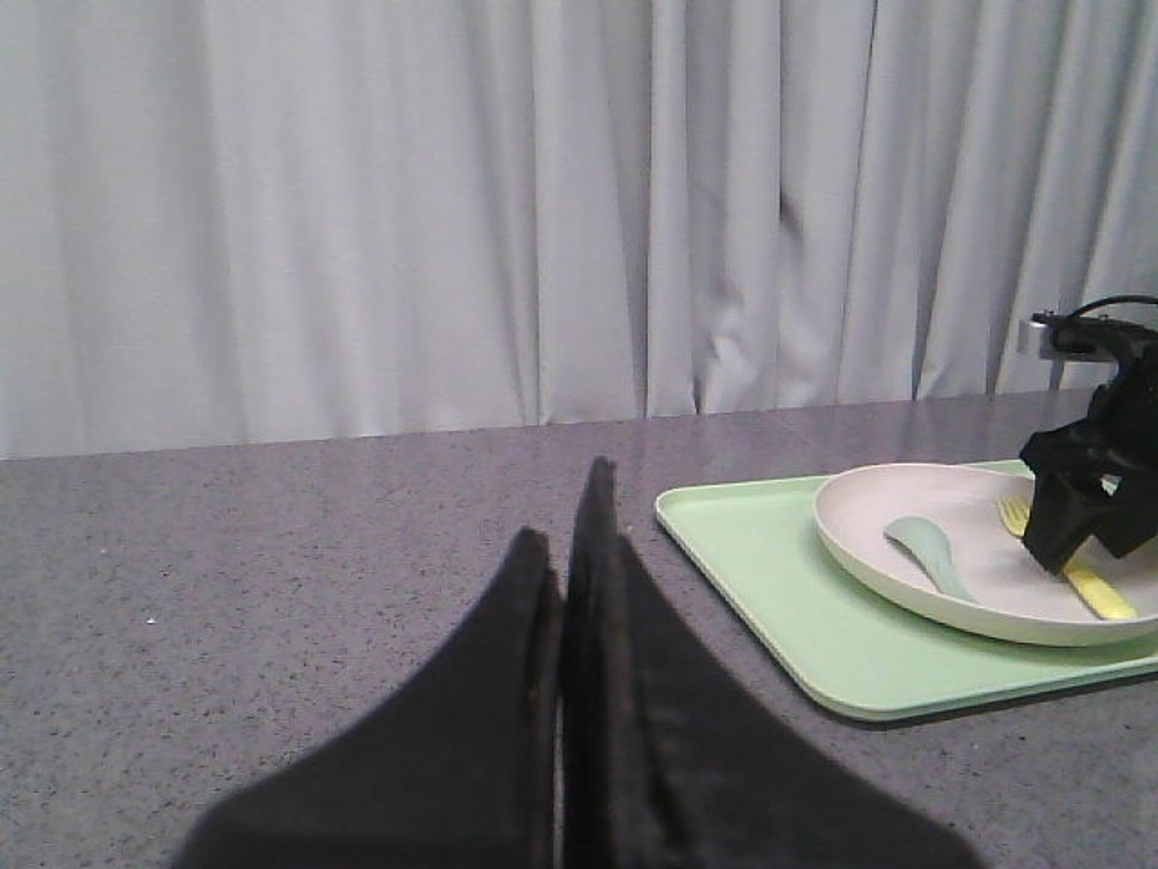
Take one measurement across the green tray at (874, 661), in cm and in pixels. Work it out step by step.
Actual size: about 25.8 cm
Edge pixels: (657, 511), (1038, 693)
Apparent size = sqrt((1038 - 657)^2 + (693 - 511)^2) = 422 px
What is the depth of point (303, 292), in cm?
75.4
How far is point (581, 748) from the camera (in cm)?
9.4
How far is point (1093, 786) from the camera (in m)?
0.402
